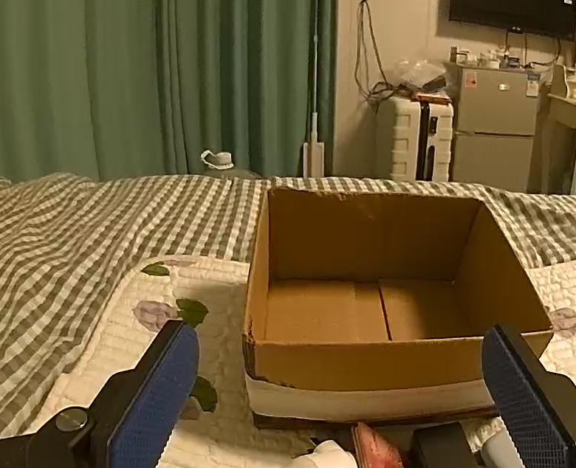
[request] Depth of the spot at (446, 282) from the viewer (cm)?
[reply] 48cm.
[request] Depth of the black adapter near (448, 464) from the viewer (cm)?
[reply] 28cm.
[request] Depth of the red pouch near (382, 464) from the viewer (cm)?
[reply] 28cm.
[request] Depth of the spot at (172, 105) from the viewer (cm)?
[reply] 228cm.
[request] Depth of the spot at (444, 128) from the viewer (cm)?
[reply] 183cm.
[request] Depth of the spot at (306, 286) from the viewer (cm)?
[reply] 47cm.
